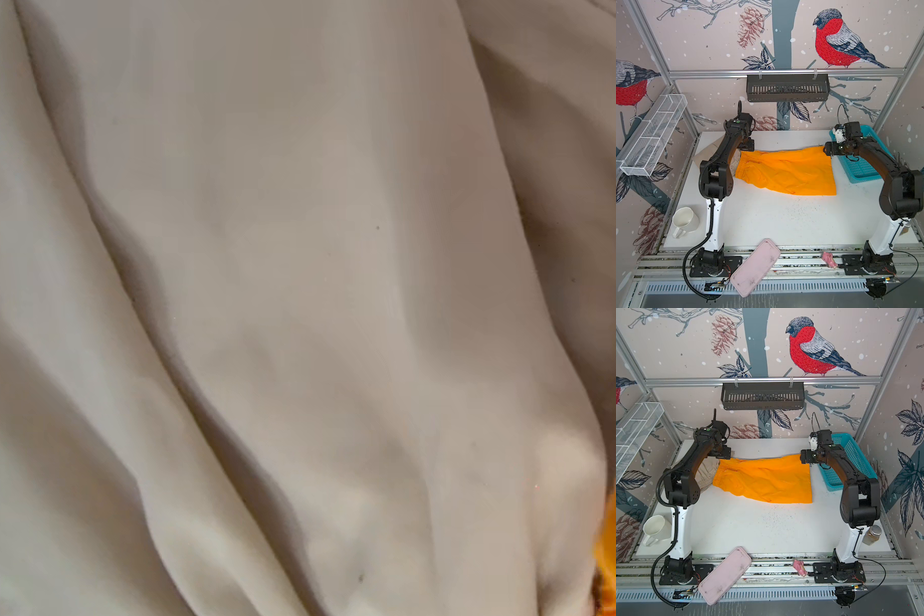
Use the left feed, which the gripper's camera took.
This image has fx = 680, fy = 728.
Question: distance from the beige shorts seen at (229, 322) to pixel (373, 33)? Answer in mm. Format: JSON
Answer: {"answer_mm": 71}

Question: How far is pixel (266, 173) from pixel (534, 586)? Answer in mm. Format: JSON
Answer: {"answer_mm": 103}

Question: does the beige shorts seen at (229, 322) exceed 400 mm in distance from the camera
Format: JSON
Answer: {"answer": false}

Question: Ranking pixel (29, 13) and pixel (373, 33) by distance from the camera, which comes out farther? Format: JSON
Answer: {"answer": "pixel (29, 13)"}

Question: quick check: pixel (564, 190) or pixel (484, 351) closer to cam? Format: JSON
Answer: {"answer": "pixel (484, 351)"}

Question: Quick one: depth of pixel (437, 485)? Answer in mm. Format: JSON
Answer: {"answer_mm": 143}

